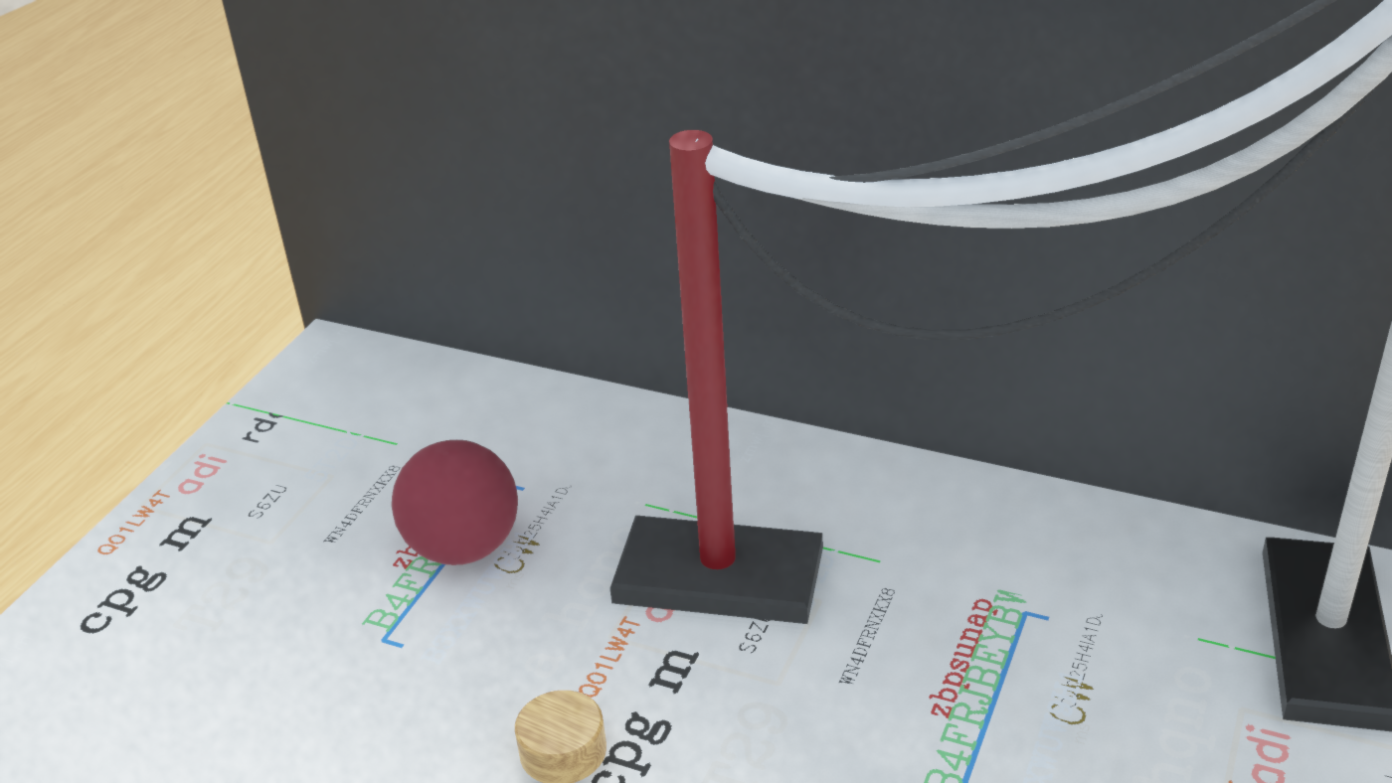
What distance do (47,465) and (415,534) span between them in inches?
68.53

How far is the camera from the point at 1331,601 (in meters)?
0.736

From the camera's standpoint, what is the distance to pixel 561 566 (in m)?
0.831

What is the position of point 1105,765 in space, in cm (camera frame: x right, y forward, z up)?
(18.6, 70.5, -17.0)

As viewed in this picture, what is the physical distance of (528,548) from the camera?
2.770 feet

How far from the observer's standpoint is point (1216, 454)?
815 millimetres

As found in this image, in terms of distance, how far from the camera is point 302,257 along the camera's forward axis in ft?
3.308

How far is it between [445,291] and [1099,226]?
1.354ft

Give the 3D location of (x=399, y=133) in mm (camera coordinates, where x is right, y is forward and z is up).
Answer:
(-175, 913, 152)

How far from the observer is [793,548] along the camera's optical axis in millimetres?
810

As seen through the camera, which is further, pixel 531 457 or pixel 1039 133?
pixel 531 457

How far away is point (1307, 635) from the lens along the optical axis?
0.742 meters

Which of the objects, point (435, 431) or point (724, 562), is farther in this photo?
point (435, 431)

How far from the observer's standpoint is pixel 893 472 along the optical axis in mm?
878

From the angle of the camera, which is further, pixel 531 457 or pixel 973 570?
pixel 531 457

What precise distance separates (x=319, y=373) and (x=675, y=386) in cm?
23.2

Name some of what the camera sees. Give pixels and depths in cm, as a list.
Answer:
- ball (454, 502): 79.4 cm

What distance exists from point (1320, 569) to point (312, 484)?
54.9cm
